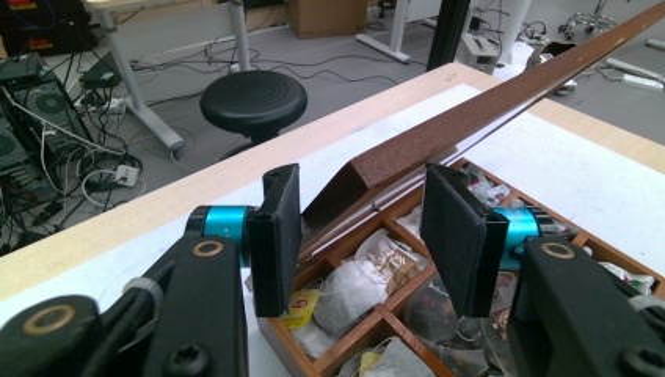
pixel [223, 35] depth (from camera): 6 ft
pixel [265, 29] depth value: 8 ft
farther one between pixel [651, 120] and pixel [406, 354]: pixel [651, 120]
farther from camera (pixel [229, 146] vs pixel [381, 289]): pixel [229, 146]
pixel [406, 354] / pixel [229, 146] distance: 5 ft
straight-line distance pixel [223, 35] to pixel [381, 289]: 6 ft
